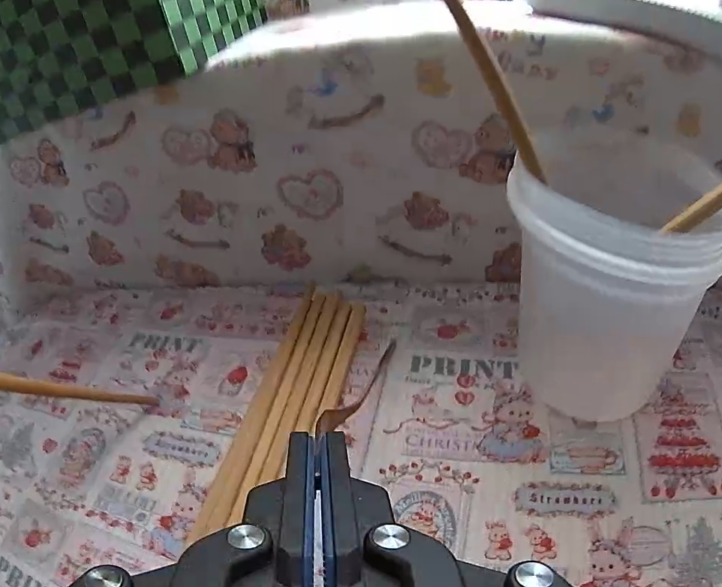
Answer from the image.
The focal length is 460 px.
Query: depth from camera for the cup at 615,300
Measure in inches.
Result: 5.5 inches
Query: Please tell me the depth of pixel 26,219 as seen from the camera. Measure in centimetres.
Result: 27.3 centimetres
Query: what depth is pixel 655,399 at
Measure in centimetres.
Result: 18.8 centimetres
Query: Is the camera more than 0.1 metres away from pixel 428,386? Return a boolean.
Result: true
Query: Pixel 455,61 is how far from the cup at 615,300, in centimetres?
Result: 12.1 centimetres
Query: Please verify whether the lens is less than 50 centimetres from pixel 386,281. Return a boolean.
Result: true
